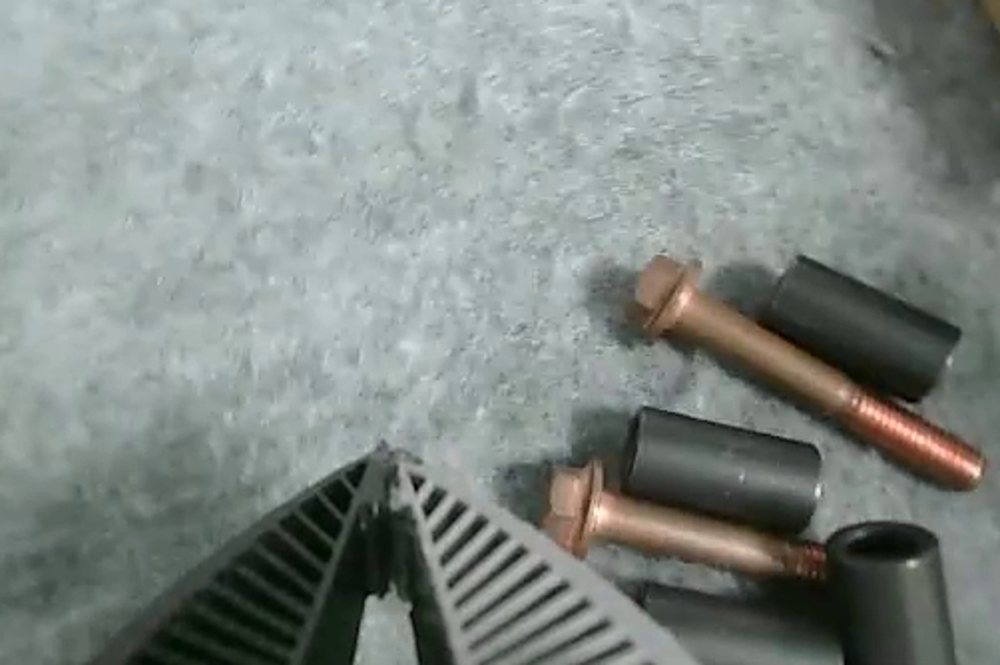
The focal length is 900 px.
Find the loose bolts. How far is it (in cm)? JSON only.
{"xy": [797, 371], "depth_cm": 17.6}
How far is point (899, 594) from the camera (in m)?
0.147
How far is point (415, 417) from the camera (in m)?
0.187
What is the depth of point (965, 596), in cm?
16.6
